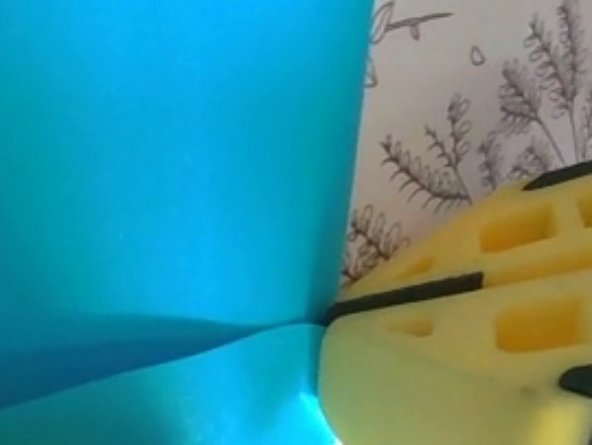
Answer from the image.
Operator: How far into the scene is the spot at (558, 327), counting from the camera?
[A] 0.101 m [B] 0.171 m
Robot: [A] 0.101 m
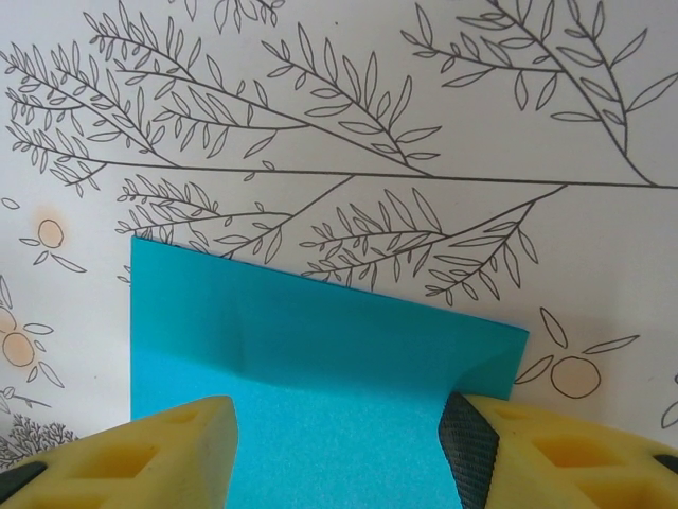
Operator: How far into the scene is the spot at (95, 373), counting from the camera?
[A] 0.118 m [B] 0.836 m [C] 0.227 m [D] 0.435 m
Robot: [A] 0.118 m
